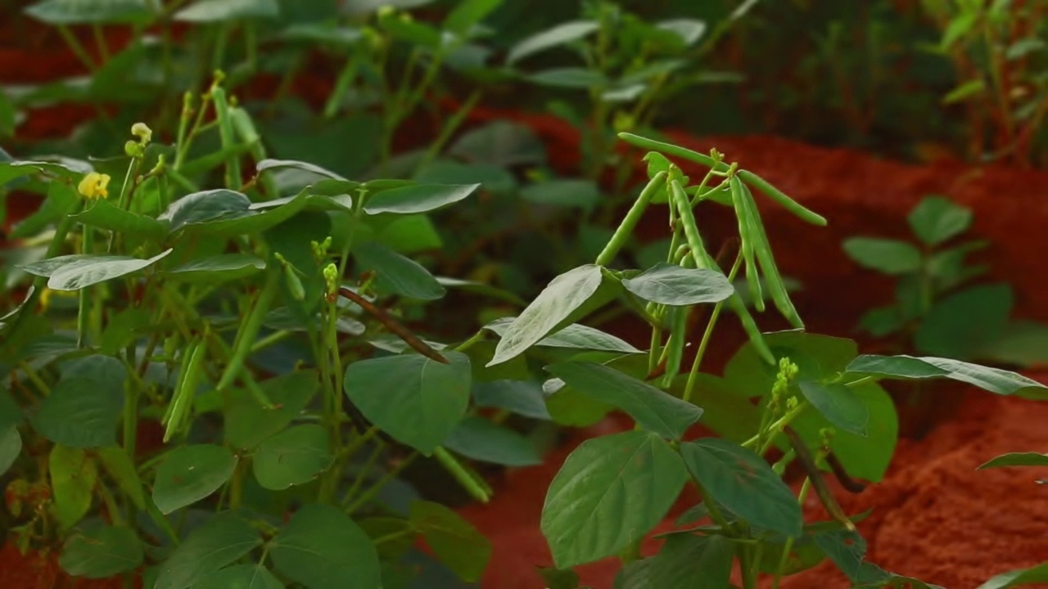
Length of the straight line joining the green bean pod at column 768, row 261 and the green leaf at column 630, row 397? Straight line: 9.8 cm.
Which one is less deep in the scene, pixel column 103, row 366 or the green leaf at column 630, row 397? The green leaf at column 630, row 397 is nearer the lens.
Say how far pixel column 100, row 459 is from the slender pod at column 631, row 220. About 34.8 cm, straight-line.
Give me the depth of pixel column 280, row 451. It's about 105.7 cm away.
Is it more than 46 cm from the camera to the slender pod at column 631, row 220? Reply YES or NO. YES.
